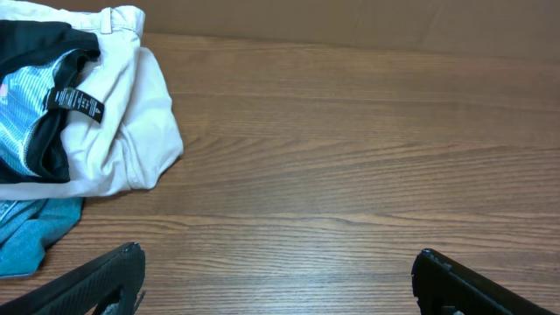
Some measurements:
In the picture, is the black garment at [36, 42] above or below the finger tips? above
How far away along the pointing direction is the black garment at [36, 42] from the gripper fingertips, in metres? 0.259 metres
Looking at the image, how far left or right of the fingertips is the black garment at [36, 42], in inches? 10.5 inches to the left
